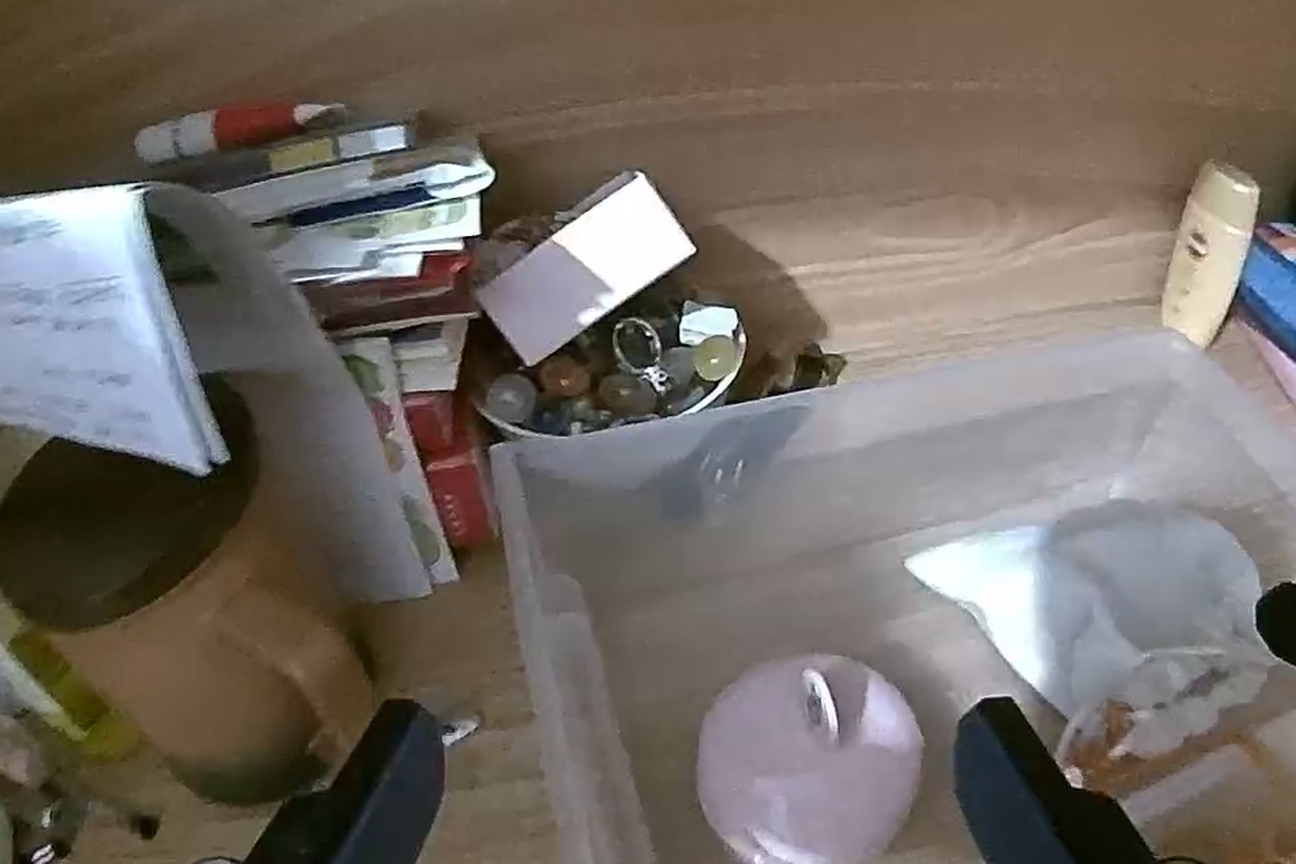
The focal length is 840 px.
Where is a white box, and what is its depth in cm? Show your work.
Pixel: (585, 266)
Opposite edges: (496, 326), (667, 206)
Span in pixels = sqrt((667 - 496)**2 + (326 - 206)**2) = 209 px
Physical span ~ 7.1 cm
Distance from the camera = focal length * physical span / span in pixels = 840 * 7.1 / 209 = 28.5 cm
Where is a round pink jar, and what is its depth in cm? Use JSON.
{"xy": [811, 766], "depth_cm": 20.1}
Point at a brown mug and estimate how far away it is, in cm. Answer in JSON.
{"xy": [182, 606], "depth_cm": 17.2}
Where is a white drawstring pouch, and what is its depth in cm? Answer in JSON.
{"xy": [1135, 595], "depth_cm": 23.2}
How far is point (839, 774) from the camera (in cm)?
20.0
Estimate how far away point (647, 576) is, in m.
0.293
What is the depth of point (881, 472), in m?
0.289
